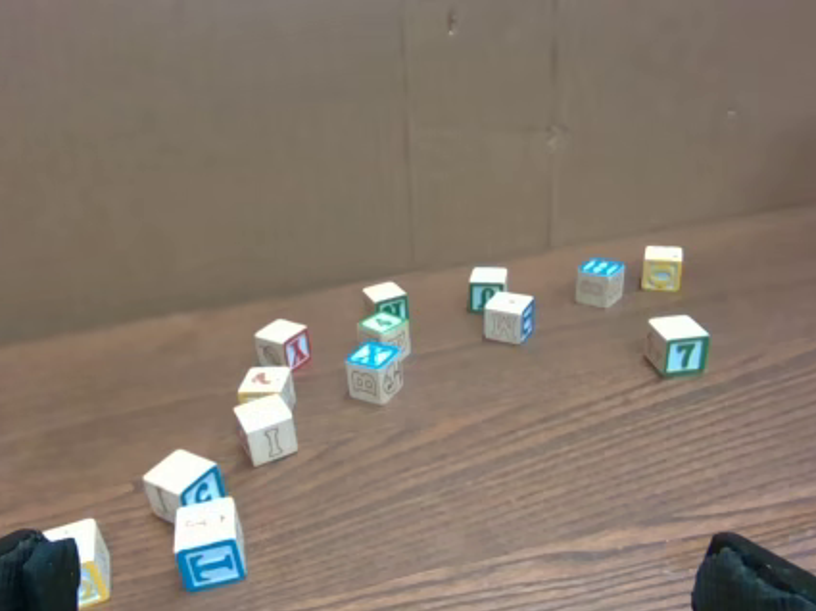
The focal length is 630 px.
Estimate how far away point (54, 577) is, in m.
0.095
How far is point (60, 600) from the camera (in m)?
0.097
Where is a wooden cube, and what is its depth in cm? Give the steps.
Pixel: (181, 481)
Edge pixels: (149, 498), (216, 465)
Apparent size = √((216 - 149)² + (498 - 465)²) = 75 px
Real size ≈ 4.3 cm
Depth = focal length · real size / apparent size = 630 · 4.3 / 75 = 36.1 cm
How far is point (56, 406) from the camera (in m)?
0.485
